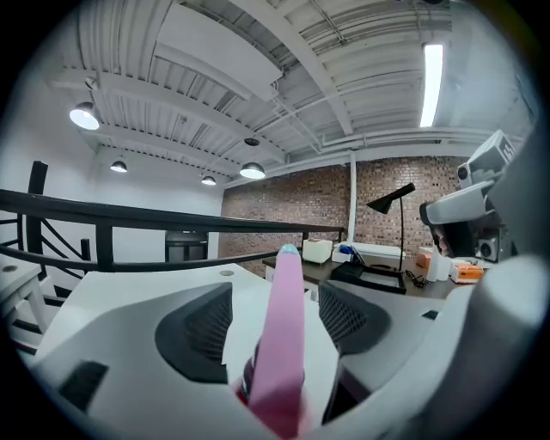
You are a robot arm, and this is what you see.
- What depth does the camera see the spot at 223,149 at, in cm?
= 364.8
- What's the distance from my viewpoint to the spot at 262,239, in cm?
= 410.0
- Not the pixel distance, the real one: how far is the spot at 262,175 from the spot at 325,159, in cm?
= 176.2
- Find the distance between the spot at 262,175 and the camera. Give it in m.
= 2.624
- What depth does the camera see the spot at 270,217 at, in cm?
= 417.7
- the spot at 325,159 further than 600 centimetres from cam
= no
